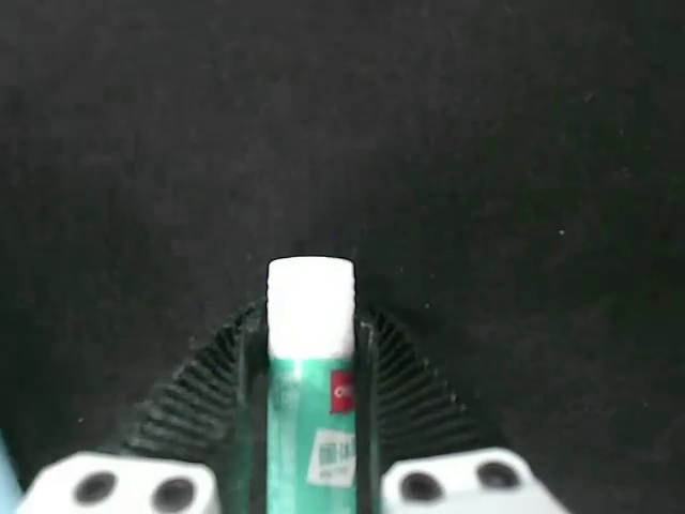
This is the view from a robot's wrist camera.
Operator: please estimate depth for the glue stick located at [311, 375]
A rough figure will do.
Robot: 11 cm.
Operator: What distance is point [287, 186] from the camera at? A rough figure will do.
Robot: 12 cm.
Operator: Depth to point [600, 30], please. A rough figure will do.
Robot: 11 cm.
Operator: In this picture, how far from the camera is point [650, 176]? A rough figure will do.
Robot: 11 cm.
Operator: Would you say point [405, 229] sits under 7 cm away from the camera?
Robot: No.
